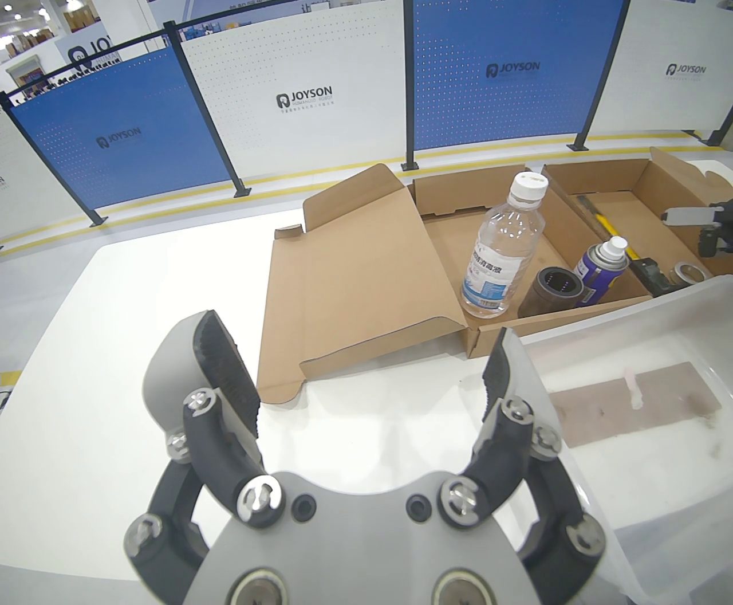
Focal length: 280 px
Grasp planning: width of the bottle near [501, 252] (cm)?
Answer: 6.2 cm
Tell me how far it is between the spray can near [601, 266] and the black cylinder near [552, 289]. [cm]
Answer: 5.5 cm
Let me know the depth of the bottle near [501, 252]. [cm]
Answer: 28.8 cm
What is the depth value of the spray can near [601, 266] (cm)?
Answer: 28.9 cm
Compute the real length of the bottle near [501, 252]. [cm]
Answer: 18.2 cm
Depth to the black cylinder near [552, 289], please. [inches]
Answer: 12.0 in
